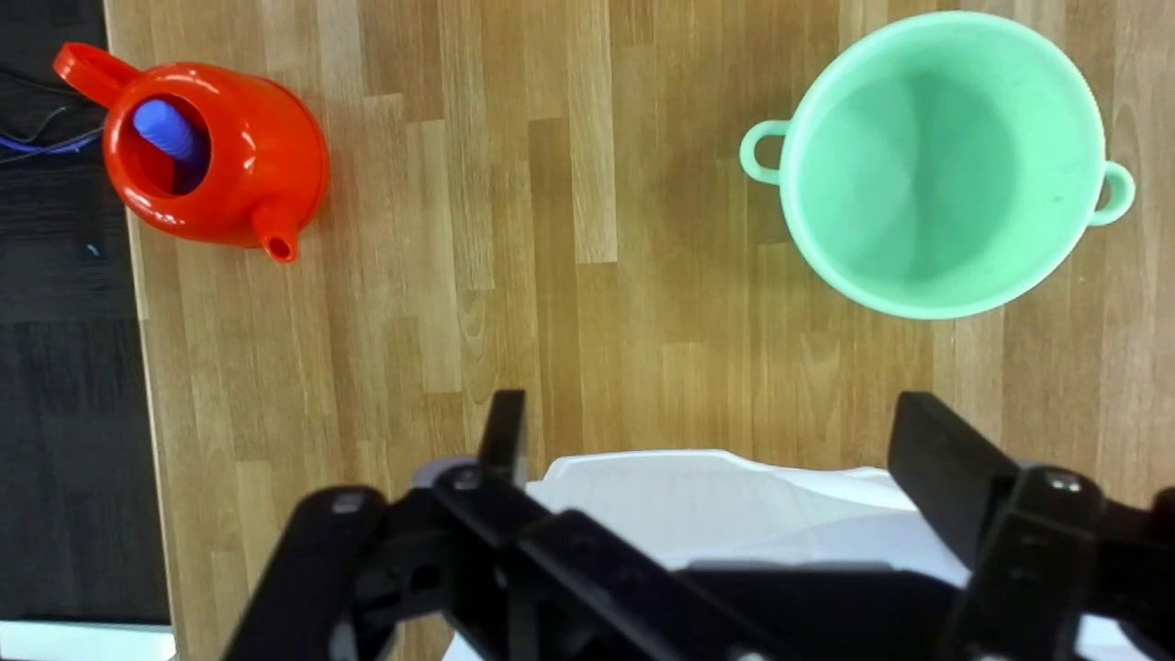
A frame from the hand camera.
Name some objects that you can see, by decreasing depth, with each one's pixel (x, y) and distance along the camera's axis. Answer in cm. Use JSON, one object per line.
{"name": "green pot", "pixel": [945, 164], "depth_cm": 39.7}
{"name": "red teapot", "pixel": [203, 152], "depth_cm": 38.7}
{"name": "blue cylindrical object", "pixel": [158, 122], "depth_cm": 36.8}

